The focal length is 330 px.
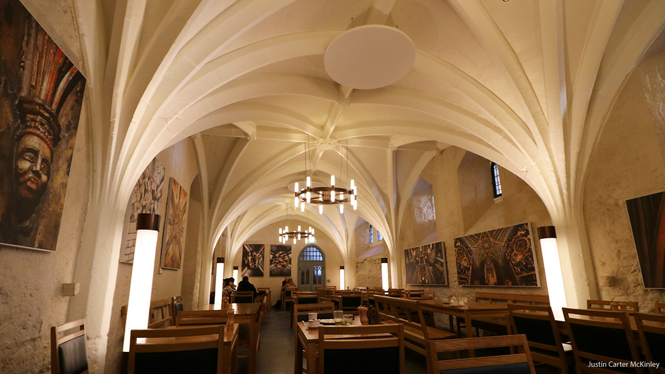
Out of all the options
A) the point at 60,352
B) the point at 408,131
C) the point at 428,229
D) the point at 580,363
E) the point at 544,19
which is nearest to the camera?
the point at 60,352

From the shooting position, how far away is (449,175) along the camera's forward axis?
8992 mm

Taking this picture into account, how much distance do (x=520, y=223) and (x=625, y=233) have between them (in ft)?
6.88

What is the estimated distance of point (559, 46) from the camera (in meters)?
4.37

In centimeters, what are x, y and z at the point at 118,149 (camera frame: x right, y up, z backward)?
(-230, 40, -357)

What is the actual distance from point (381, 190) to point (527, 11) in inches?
282

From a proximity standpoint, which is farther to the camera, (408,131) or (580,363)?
(408,131)

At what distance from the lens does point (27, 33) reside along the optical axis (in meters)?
2.20

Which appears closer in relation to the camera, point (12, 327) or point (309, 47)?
point (12, 327)

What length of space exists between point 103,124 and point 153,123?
0.66 meters

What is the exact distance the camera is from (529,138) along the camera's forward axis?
5.41 metres

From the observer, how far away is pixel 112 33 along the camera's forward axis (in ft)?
10.8

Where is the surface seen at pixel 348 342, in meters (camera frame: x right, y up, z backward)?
(0.10, -1.00, -2.13)

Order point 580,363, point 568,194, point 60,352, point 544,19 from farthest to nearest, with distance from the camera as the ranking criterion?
1. point 568,194
2. point 544,19
3. point 580,363
4. point 60,352

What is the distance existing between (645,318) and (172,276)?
7.06 meters

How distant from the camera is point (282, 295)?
14.7 m

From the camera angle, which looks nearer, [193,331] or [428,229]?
[193,331]

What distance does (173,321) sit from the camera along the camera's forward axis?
193 inches

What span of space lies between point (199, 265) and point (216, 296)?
159 centimetres

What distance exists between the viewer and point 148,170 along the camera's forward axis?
4914 millimetres

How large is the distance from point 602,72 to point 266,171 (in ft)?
24.9

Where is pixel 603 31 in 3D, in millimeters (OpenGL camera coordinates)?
(3425, 1966, -4195)

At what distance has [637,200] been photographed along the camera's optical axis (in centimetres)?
443
